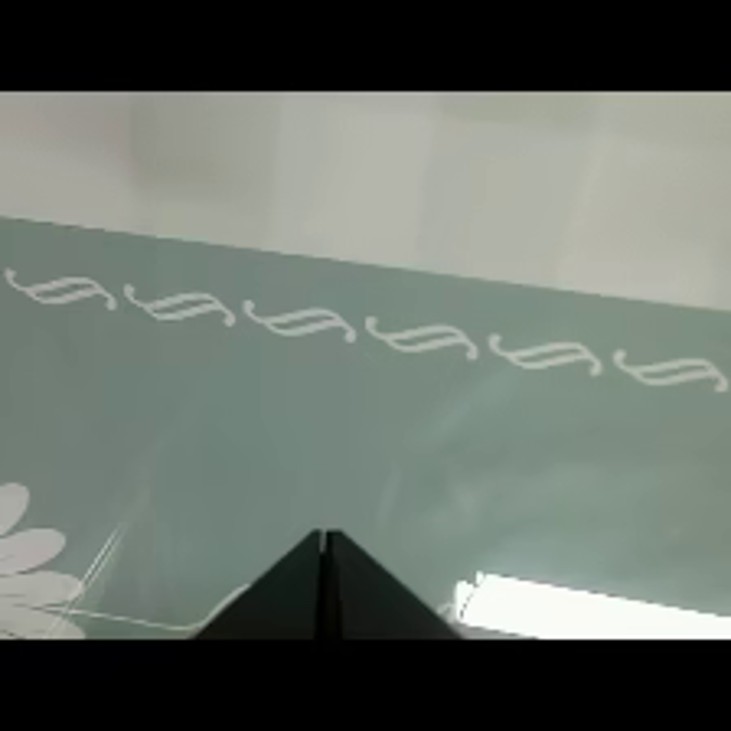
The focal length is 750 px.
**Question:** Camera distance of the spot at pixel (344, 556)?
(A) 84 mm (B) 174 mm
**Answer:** B

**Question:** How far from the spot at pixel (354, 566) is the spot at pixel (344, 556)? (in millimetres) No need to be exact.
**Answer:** 7 mm

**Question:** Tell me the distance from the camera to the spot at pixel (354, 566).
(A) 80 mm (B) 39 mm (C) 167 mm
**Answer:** C

